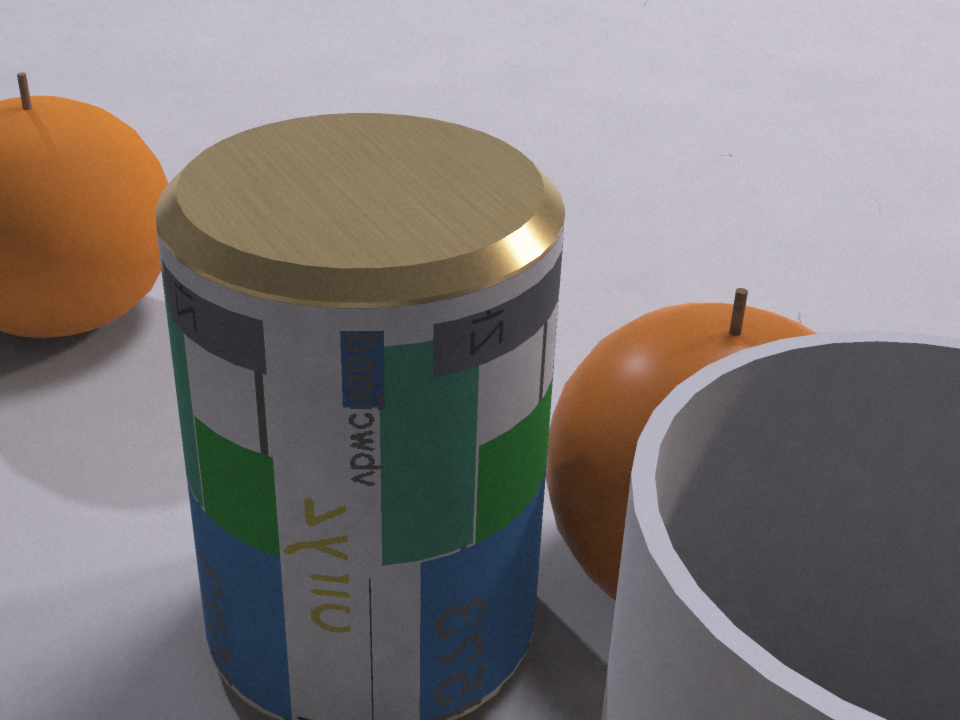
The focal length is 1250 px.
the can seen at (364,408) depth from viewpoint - 20.9 centimeters
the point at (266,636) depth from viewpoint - 24.4 centimeters
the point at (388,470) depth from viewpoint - 21.7 centimeters
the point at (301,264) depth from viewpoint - 20.0 centimeters
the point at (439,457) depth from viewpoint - 21.9 centimeters
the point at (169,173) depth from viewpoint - 48.7 centimeters
